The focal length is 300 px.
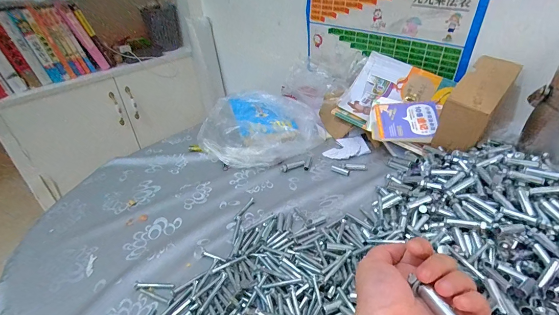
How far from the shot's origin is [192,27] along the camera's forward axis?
1276mm

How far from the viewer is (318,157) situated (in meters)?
0.654

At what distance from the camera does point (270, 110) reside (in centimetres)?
79.3

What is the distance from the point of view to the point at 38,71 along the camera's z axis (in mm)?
1112

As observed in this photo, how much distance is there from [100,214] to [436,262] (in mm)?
549

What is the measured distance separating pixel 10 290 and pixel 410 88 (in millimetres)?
825

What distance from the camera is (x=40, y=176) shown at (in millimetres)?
1190

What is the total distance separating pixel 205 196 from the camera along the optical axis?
577 mm

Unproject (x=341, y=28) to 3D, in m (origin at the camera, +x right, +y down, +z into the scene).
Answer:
(0.175, -0.361, 0.838)

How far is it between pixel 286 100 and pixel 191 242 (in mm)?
404

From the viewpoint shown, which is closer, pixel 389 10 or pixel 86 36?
pixel 389 10

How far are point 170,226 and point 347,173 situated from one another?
1.141 feet

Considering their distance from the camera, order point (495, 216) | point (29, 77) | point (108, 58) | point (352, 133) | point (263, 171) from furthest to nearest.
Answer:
1. point (108, 58)
2. point (29, 77)
3. point (352, 133)
4. point (263, 171)
5. point (495, 216)

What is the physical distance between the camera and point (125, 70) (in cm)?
120.1

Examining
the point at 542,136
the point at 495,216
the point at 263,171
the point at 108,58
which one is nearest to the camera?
the point at 495,216

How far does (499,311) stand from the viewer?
1.034ft

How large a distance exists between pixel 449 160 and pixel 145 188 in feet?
1.921

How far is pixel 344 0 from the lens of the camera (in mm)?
799

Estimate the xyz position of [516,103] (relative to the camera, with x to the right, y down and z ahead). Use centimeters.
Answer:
(49.2, -11.2, 61.9)

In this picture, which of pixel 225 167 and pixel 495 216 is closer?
pixel 495 216

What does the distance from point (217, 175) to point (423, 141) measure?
42.8 centimetres

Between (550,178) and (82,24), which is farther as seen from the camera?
(82,24)

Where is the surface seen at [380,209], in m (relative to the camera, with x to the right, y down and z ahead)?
(0.171, 0.089, 0.505)
